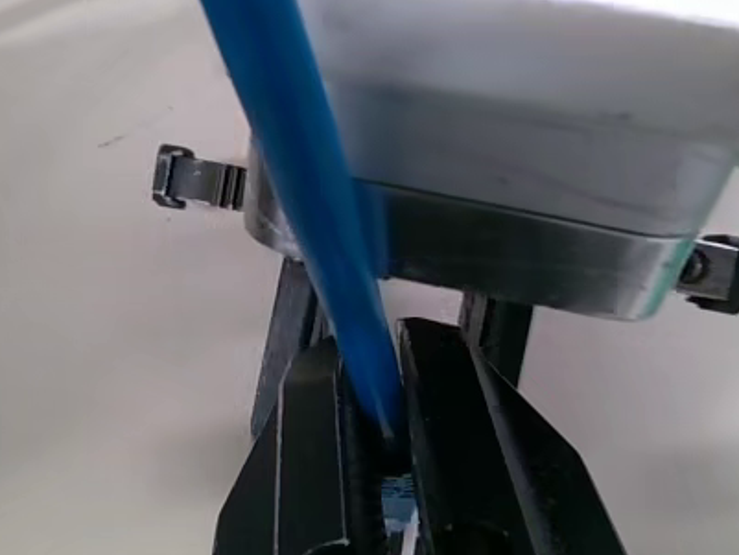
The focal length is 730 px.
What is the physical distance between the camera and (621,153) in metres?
0.073

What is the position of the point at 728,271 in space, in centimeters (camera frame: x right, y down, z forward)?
(6.0, -0.1, 12.7)

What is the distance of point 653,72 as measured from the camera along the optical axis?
0.072m

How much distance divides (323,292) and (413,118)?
0.062ft

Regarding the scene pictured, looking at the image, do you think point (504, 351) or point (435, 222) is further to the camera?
point (504, 351)

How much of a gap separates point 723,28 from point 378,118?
3.2cm

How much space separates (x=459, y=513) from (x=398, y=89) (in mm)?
40

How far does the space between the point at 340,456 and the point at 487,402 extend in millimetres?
18

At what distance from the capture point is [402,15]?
68 mm

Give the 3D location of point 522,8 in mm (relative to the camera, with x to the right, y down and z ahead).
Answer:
(13, -24, 67)

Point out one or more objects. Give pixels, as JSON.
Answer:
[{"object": "blue cable", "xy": [268, 98]}]

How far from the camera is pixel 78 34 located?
0.205 metres

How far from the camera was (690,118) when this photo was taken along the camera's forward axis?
0.075 m

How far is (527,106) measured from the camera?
7.0 centimetres

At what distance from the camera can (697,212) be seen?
0.078m

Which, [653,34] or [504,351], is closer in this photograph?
[653,34]

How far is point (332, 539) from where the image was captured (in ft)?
0.205
